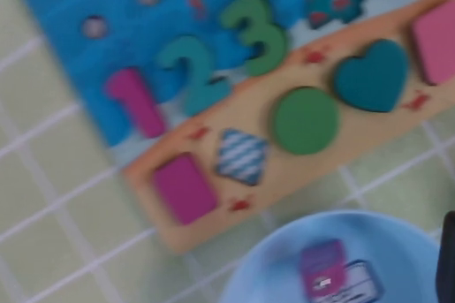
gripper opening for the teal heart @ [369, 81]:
0.033 m
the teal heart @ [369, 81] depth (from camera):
0.265 m
